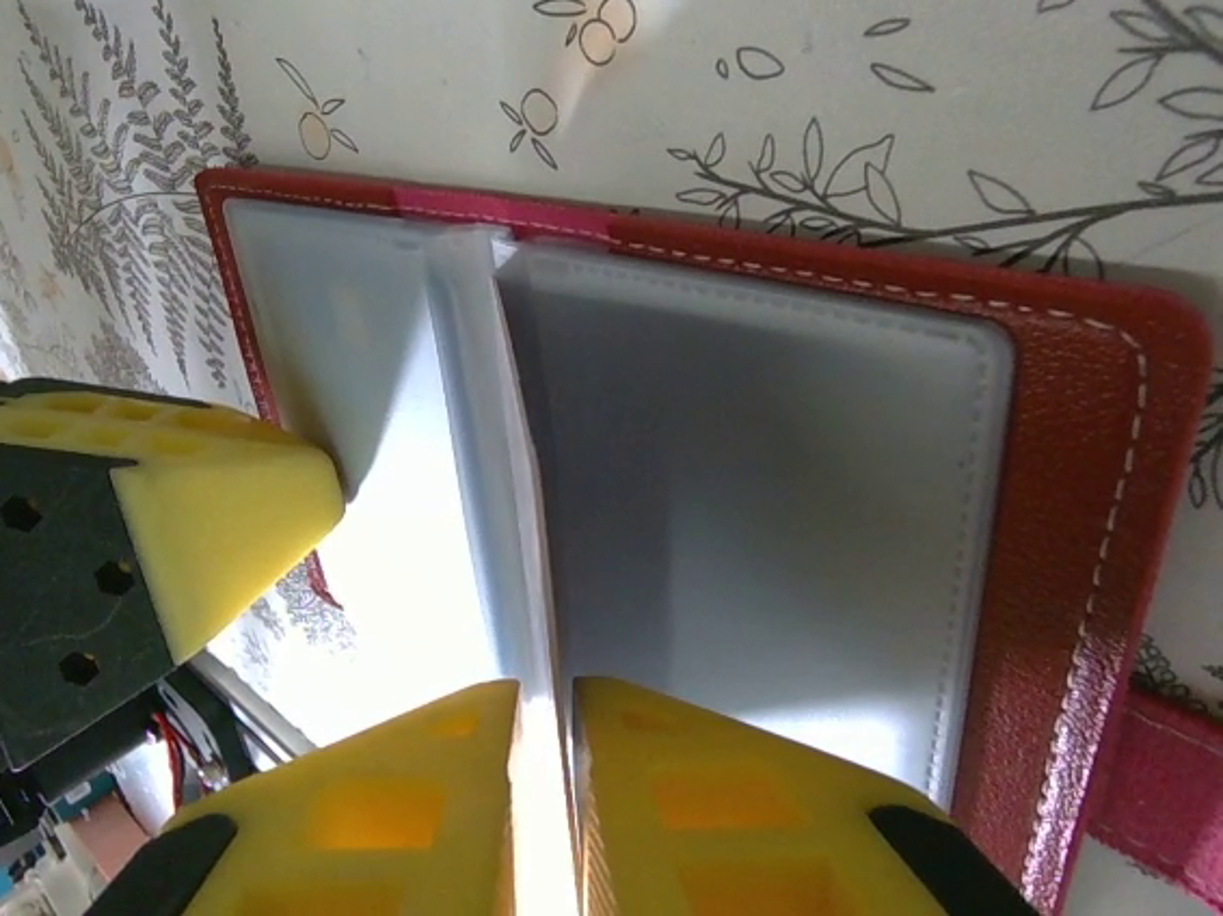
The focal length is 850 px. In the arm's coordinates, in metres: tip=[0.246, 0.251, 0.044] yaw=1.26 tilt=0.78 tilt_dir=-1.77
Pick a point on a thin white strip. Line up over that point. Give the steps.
Thin white strip: at (528, 528)
Where the gripper would land: (701, 586)
Error right in the picture: about -0.028 m
Error up in the picture: about -0.004 m
Picture right, in the arm's axes = (cos(yaw), sin(yaw)) = (cos(1.26), sin(1.26)) = (0.306, 0.952)
Picture up, in the arm's axes = (-sin(yaw), cos(yaw)) = (-0.952, 0.306)
Move = error right * picture right + error up * picture up = -0.028 * (0.306, 0.952) + (-0.004) * (-0.952, 0.306) = (-0.005, -0.028) m
Target = tip + move = (0.246, 0.251) + (-0.005, -0.028) = (0.241, 0.223) m
Length of the move = sqrt((-0.005)^2 + (-0.028)^2) = 0.028 m
Lined up before the move (within 0.02 m)? 0.028 >= 0.02, so no
